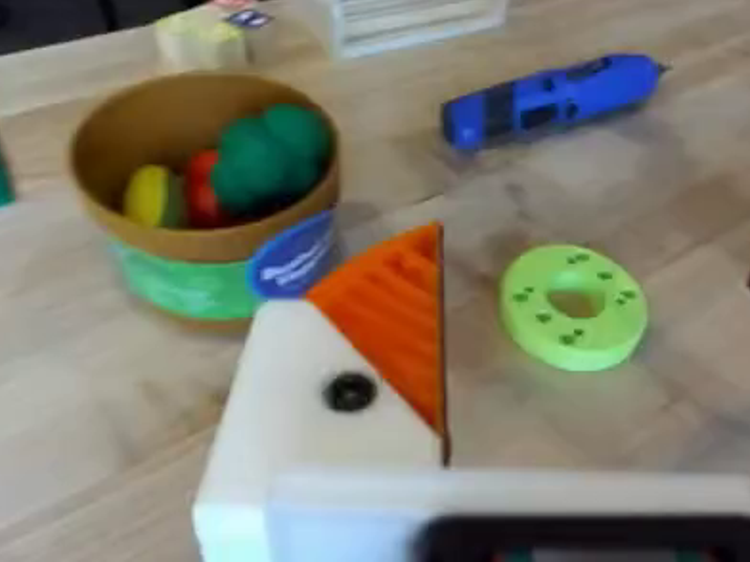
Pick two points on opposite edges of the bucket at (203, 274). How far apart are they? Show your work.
Actual size ~ 14.8 cm
Edge pixels: (191, 321), (212, 73)
Size in pixels = sqrt((212 - 191)**2 + (321 - 73)**2) = 249 px
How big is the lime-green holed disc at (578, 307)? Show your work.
Actual size ~ 8.9 cm
Edge pixels: (502, 307), (645, 307)
Size in pixels = 645 - 502 = 143 px
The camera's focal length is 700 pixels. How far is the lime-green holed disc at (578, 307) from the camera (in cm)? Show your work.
Depth = focal length * actual size / size in pixels = 700 * 8.9 / 143 = 43.6 cm
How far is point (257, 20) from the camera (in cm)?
59.9
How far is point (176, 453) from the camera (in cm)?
35.0
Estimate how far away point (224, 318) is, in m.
0.380
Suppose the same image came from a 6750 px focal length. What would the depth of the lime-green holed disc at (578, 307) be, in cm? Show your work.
Depth = focal length * actual size / size in pixels = 6750 * 8.9 / 143 = 420.1 cm
